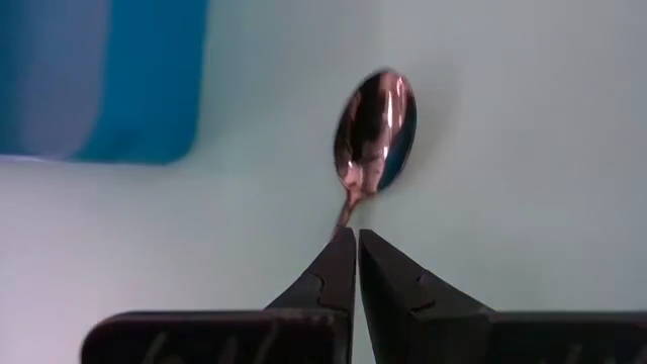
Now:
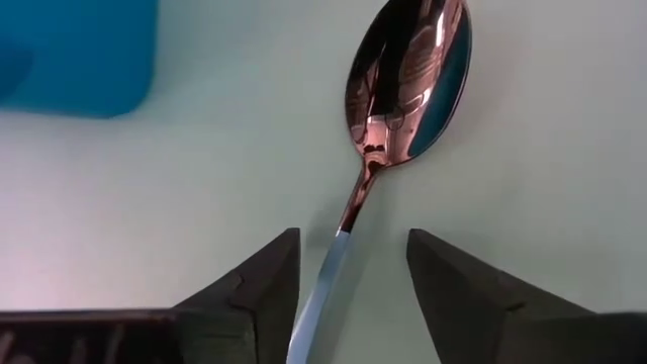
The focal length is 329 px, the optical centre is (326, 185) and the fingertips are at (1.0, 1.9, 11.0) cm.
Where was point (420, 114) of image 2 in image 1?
[383, 162]
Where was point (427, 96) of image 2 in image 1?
[386, 151]
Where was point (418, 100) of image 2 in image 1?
[380, 153]
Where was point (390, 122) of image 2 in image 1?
[361, 167]
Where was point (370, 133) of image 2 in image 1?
[349, 174]
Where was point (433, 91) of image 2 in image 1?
[390, 148]
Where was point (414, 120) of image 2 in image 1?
[380, 165]
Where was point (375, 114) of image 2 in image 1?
[353, 163]
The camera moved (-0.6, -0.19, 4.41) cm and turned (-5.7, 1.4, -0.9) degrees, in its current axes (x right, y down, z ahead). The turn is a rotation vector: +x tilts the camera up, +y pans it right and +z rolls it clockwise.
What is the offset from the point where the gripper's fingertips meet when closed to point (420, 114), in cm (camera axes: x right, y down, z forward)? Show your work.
Same point in image 1: (383, 162)
Lens distortion: small
With the camera's turn undone = (383, 162) rotated by (5.7, -1.4, 0.9) degrees = (376, 130)
Shift in x = 376 - 420 = -44 px
Pixels from centre = 376 - 326 = 50 px
Depth = (focal length * move right - pixels from centre * move ahead) / shift = (329 * (-0.6) - 50 * 4.41) / (-44) = (-197.4 - 220.5) / (-44) = -417.9 / (-44) = 9.5 cm
Right of the camera = (x - centre x) * depth / focal length = (420 - 326) * 9.5 / 329 = 2.7 cm
Down from the camera = (y - centre y) * depth / focal length = (114 - 185) * 9.5 / 329 = -2.1 cm
From the fingertips = (right, down, depth) - fingertips = (2.7, -2.1, 9.5) - (1.0, 1.9, 11.0) = (1.7, -4.0, -1.5) cm
Is that point where the fingertips would close? no
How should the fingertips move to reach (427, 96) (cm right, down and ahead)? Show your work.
Same point in image 1: (386, 151)
Lens distortion: small
With the camera's turn undone = (386, 151) rotated by (5.7, -1.4, 0.9) degrees = (379, 119)
Shift in x = 379 - 427 = -48 px
Pixels from centre = 379 - 326 = 53 px
Depth = (focal length * move right - pixels from centre * move ahead) / shift = (329 * (-0.6) - 53 * 4.41) / (-48) = (-197.4 - 233.73) / (-48) = -431.13 / (-48) = 9.0 cm
Right of the camera = (x - centre x) * depth / focal length = (427 - 326) * 9.0 / 329 = 2.8 cm
Down from the camera = (y - centre y) * depth / focal length = (96 - 185) * 9.0 / 329 = -2.4 cm
From the fingertips = (right, down, depth) - fingertips = (2.8, -2.4, 9.0) - (1.0, 1.9, 11.0) = (1.8, -4.3, -2.0) cm
Is that point where the fingertips would close? no
